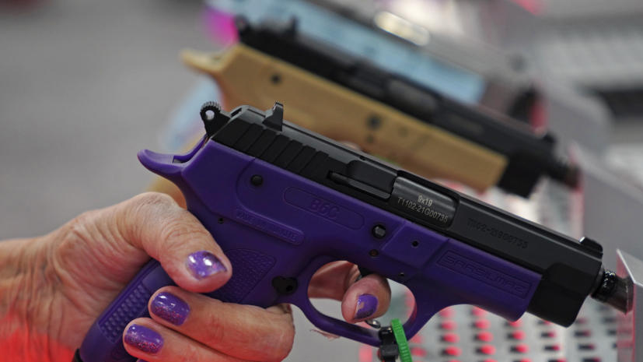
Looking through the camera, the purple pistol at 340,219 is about 537 millimeters away.
